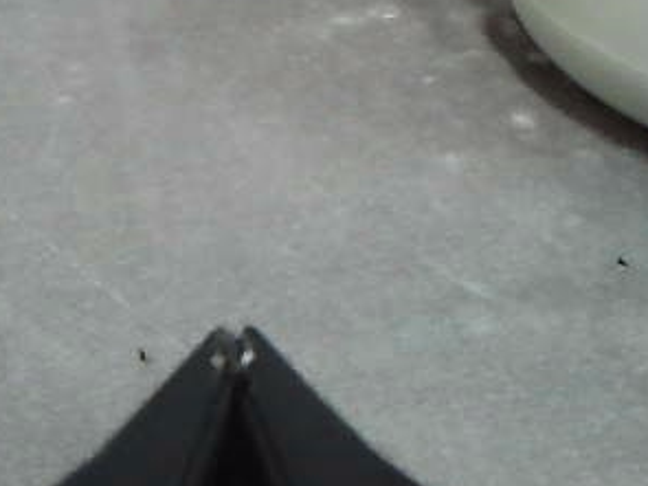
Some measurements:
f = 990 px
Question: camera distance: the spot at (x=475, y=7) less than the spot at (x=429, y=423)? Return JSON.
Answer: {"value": false}

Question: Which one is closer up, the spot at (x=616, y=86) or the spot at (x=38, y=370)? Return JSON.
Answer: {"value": "spot at (x=38, y=370)"}

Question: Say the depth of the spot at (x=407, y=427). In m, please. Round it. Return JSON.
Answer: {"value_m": 0.26}

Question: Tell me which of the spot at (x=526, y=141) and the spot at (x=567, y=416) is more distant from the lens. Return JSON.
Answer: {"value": "spot at (x=526, y=141)"}

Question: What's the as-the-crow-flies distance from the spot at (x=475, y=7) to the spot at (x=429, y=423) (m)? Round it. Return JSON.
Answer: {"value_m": 0.23}

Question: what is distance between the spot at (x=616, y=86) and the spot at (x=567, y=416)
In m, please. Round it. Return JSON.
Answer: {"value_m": 0.13}

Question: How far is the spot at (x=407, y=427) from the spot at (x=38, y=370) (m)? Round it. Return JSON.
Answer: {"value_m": 0.10}

